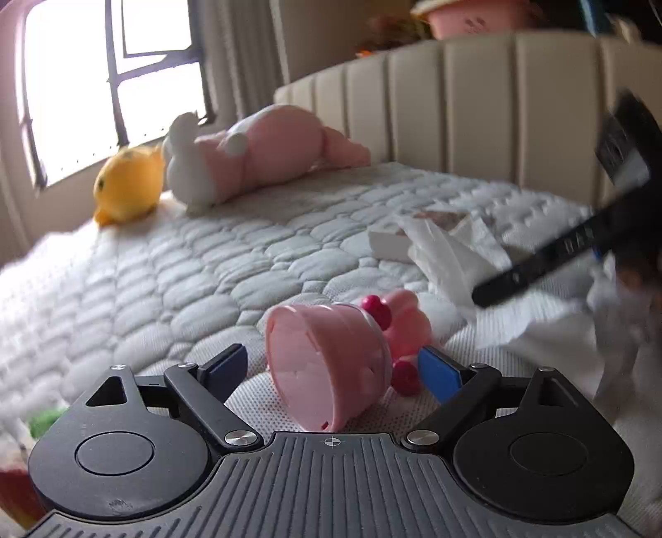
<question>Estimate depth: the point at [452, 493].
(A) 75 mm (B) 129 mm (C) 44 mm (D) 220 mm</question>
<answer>C</answer>
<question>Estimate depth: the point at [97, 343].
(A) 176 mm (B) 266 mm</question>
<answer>B</answer>
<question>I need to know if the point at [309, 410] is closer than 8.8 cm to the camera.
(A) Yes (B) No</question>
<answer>B</answer>
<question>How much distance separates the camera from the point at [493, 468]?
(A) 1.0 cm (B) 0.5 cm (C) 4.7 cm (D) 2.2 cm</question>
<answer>C</answer>
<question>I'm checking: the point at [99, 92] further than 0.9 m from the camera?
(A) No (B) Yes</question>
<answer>B</answer>
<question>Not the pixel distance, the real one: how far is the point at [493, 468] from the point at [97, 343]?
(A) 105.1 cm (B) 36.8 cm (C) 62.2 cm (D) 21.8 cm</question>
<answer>B</answer>
